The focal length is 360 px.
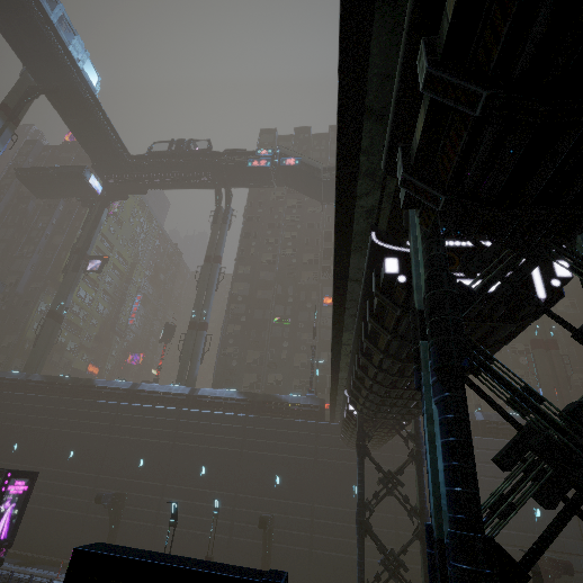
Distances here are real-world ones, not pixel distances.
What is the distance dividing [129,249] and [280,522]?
216 ft

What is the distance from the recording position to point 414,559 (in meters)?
25.1

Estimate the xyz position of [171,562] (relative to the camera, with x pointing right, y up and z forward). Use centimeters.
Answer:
(-127, -285, 368)

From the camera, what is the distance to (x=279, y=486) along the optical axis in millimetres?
27974

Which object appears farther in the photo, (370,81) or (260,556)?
(260,556)

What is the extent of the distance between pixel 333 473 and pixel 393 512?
486cm

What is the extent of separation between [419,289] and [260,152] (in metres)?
41.1

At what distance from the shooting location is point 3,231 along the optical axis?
58.0 meters

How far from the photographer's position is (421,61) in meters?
3.86

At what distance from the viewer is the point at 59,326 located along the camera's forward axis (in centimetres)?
4199

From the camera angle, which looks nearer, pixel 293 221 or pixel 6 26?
pixel 6 26

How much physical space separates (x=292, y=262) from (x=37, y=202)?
162 ft

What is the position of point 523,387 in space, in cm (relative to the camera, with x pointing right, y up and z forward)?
(266, -111, 430)

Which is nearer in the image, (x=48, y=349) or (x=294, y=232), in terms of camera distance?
(x=48, y=349)

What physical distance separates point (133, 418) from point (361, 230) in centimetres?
3065

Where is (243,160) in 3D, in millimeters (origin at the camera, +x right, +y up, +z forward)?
(-5928, 16013, 43925)

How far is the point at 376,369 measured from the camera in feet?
35.3

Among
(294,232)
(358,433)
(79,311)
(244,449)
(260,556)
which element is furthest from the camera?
(79,311)

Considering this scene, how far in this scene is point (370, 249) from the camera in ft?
25.3

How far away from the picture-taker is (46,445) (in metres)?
30.9

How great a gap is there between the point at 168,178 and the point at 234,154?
9576 millimetres

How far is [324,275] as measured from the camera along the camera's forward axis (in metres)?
48.4

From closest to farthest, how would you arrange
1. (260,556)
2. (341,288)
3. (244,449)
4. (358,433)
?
(341,288)
(358,433)
(260,556)
(244,449)
